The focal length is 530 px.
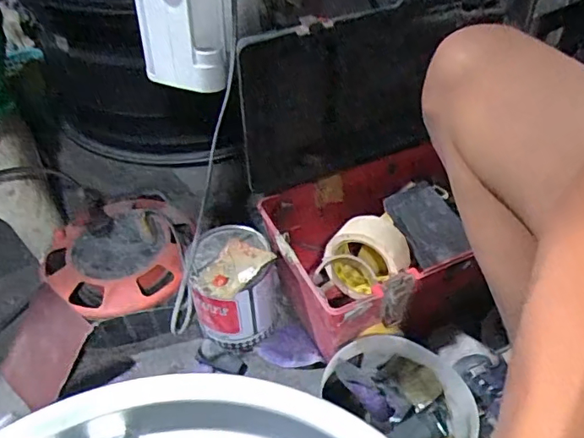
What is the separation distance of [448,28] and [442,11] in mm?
27

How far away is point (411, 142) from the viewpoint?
28.52 inches

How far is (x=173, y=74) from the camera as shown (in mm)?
558

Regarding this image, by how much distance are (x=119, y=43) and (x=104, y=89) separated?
4.41 inches

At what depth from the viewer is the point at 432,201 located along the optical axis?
0.658 meters

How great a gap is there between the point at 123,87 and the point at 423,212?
1.704ft

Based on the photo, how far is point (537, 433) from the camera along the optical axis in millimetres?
265

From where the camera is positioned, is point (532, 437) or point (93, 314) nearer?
point (532, 437)

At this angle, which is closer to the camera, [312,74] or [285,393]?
[285,393]

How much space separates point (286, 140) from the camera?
660 mm

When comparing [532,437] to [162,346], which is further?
[162,346]

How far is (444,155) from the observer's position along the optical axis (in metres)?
0.462

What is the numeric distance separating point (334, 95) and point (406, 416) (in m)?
0.385

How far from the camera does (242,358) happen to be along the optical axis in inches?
26.12

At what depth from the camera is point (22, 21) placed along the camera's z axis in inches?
41.25

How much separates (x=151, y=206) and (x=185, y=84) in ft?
0.762

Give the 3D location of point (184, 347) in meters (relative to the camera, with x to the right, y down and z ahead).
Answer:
(-0.137, 0.164, 0.684)

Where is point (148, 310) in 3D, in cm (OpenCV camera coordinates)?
(-17.4, 11.1, 64.9)

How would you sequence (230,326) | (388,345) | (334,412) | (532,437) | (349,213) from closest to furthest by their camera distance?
(532,437) < (334,412) < (388,345) < (230,326) < (349,213)

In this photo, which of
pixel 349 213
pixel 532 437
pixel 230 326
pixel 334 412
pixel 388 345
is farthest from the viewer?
pixel 349 213

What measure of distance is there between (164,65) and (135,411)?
336 millimetres

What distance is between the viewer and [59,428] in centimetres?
40.8

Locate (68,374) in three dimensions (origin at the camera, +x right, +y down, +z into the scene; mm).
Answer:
(-253, 176, 612)
